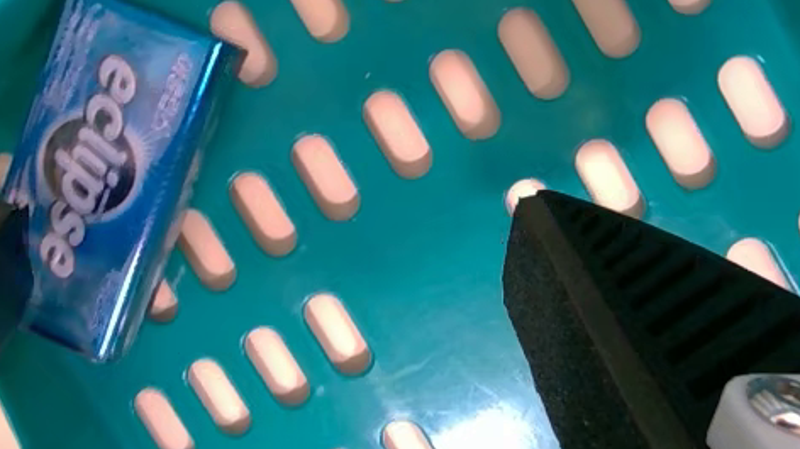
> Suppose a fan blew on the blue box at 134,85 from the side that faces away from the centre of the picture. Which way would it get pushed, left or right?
right
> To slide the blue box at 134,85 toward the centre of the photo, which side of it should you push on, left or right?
left
